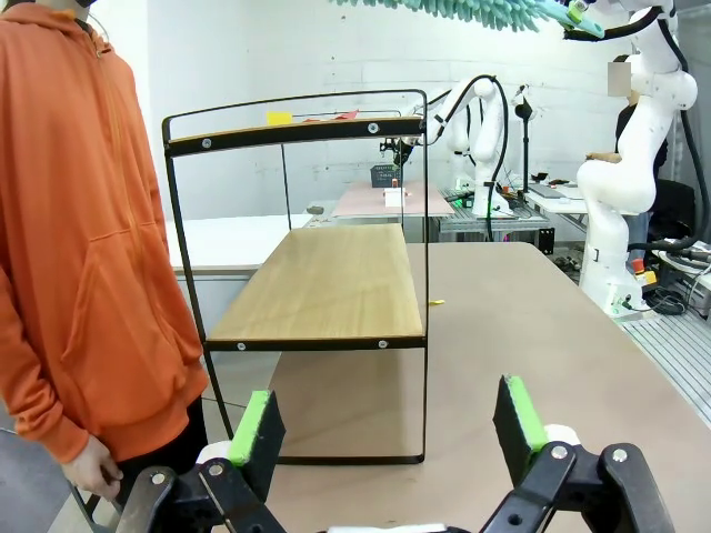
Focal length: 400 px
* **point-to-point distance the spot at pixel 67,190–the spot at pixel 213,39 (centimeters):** 257.5
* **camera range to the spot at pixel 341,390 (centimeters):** 53.4
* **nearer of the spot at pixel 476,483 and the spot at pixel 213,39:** spot at pixel 476,483
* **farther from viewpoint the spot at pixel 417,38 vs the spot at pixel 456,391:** spot at pixel 417,38
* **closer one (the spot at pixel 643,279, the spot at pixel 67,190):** spot at pixel 67,190
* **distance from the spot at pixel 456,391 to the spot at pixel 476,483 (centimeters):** 16.1
